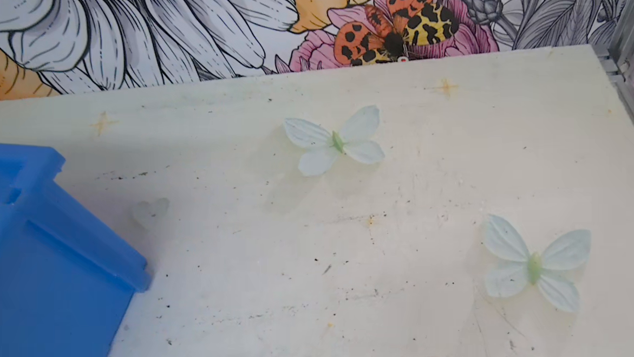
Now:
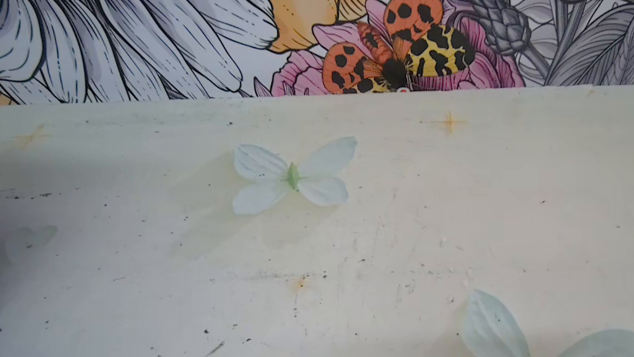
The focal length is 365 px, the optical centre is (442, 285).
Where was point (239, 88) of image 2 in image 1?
[261, 65]
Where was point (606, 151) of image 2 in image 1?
[565, 104]
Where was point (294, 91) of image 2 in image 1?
[309, 64]
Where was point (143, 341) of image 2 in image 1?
[274, 270]
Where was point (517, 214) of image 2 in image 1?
[508, 158]
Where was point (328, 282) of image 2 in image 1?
[389, 219]
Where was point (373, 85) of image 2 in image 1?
[376, 55]
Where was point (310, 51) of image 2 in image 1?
[324, 30]
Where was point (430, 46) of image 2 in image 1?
[423, 20]
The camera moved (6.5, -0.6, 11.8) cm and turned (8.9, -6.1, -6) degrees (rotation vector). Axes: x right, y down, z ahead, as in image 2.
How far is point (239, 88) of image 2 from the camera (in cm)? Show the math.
Match in image 1: (261, 65)
Lens distortion: small, but non-square pixels can throw off triangulation
Estimated depth ≈ 37.3 cm
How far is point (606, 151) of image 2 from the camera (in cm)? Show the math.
Match in image 1: (565, 104)
Lens distortion: small, but non-square pixels can throw off triangulation
Estimated depth ≈ 30.7 cm
